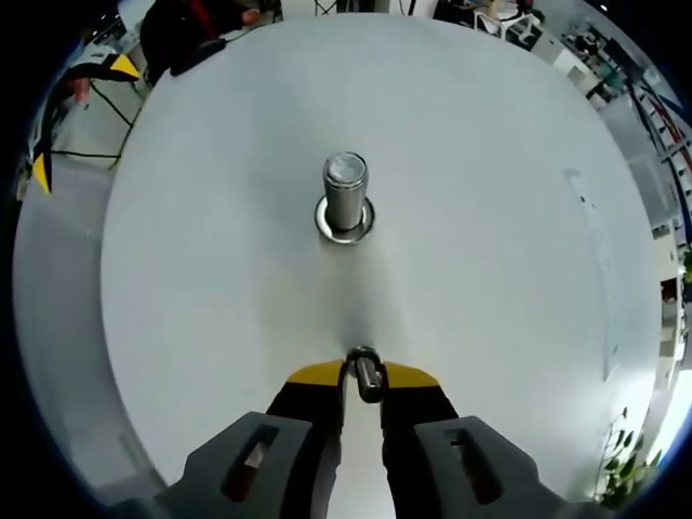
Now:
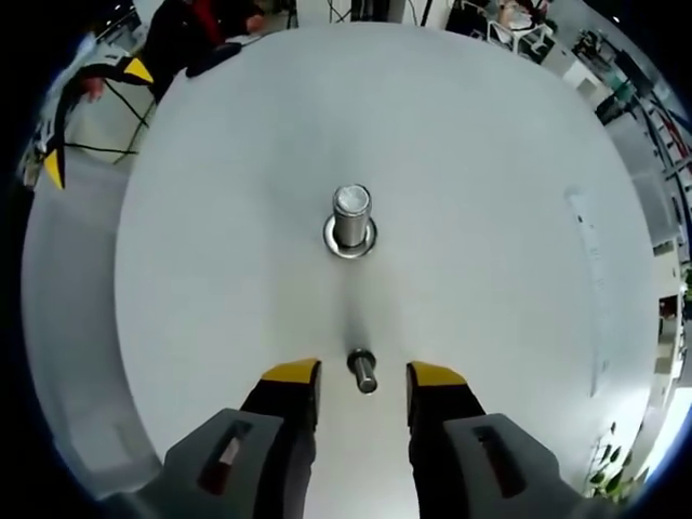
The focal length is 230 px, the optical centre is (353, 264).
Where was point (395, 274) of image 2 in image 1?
[396, 260]
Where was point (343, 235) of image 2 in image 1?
[337, 217]
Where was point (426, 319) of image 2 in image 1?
[434, 309]
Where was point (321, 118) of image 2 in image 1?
[309, 102]
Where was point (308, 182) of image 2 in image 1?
[297, 166]
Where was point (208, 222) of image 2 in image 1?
[191, 216]
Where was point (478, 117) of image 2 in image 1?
[472, 99]
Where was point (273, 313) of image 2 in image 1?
[262, 310]
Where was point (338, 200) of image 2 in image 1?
[330, 171]
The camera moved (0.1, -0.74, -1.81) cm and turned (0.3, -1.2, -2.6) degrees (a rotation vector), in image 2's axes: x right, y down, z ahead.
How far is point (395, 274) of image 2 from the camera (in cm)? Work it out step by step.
In image 1: (396, 260)
Lens distortion: small
Without the rotation = (396, 260) rotated by (-0.3, 1.2, 2.6) degrees = (401, 263)
Shift in y = 263 - 274 = -11 px
Pixels from centre = 263 - 264 = -1 px
Depth = (focal length × move down - pixels from centre × move ahead) / shift = (230 × (-0.74) - (-1) × (-1.81)) / (-11) = (-170.2 - 1.81) / (-11) = -172.01 / (-11) = 15.6 cm
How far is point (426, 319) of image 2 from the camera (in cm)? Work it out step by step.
In image 1: (434, 309)
Lens distortion: small
Without the rotation = (434, 309) rotated by (-0.3, 1.2, 2.6) degrees = (437, 314)
Shift in x = 437 - 426 = 11 px
Pixels from centre = 437 - 353 = 84 px
Depth = (focal length × move right - pixels from centre × move ahead) / shift = (230 × 0.1 - 84 × (-1.81)) / 11 = (23 - (-152.04)) / 11 = 175.04 / 11 = 15.9 cm
